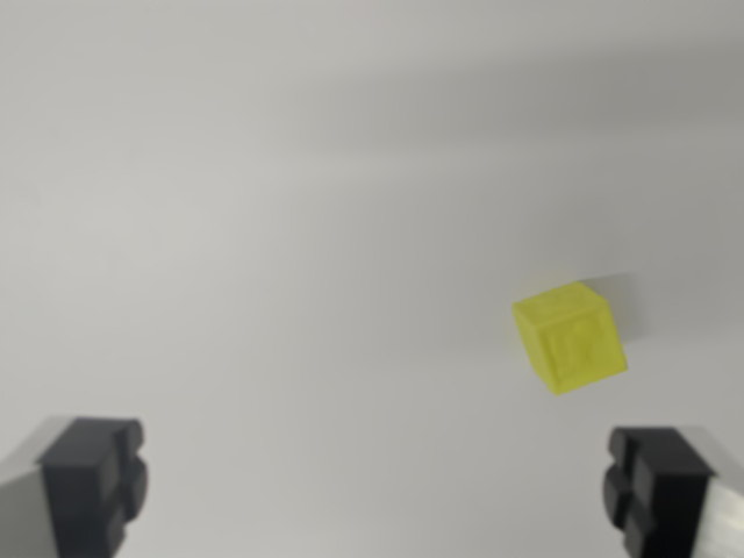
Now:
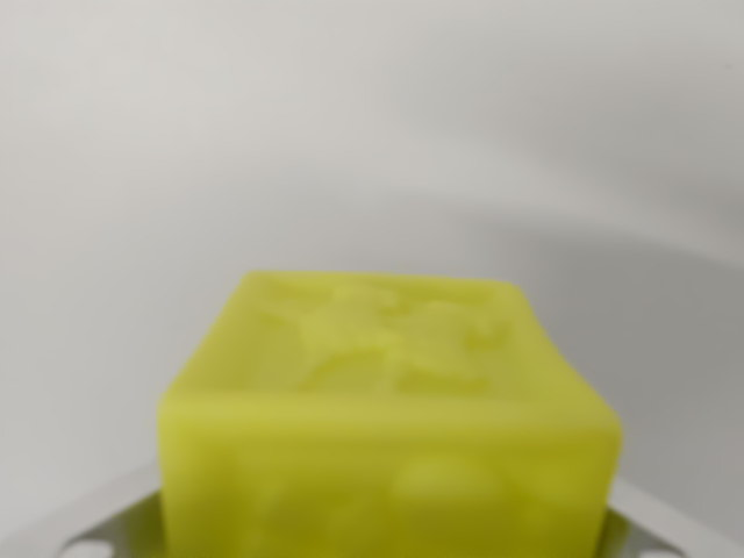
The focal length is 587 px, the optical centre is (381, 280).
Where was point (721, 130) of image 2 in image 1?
[694, 193]
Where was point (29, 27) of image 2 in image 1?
[361, 289]
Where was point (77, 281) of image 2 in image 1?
[416, 392]
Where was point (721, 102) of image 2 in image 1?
[688, 181]
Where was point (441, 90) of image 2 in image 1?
[554, 234]
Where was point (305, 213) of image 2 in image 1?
[511, 315]
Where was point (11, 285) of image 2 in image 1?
[385, 407]
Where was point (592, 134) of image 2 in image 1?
[633, 221]
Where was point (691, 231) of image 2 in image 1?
[702, 243]
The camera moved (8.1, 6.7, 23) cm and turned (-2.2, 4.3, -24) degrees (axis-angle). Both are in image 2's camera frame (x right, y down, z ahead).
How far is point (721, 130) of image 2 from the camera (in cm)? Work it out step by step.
In image 1: (694, 193)
Lens distortion: small
With the camera's turn undone = (694, 193) rotated by (2.2, -4.3, 24) degrees = (654, 296)
Shift in y = 296 - 130 = 166 px
Pixels from centre = 296 - 280 = 16 px
Depth = (focal length * move down - pixels from centre * move ahead) / shift = (587 * 6.7 - 16 * 23) / 166 = (3932.9 - 368) / 166 = 3564.9 / 166 = 21.5 cm
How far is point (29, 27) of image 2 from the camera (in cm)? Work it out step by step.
In image 1: (361, 289)
Lens distortion: small
With the camera's turn undone = (361, 289) rotated by (2.2, -4.3, 24) degrees = (321, 249)
Shift in x = 321 - 29 = 292 px
Pixels from centre = 321 - 381 = -60 px
Depth = (focal length * move right - pixels from centre * move ahead) / shift = (587 * 8.1 - (-60) * 23) / 292 = (4754.7 - (-1380)) / 292 = 6134.7 / 292 = 21.0 cm
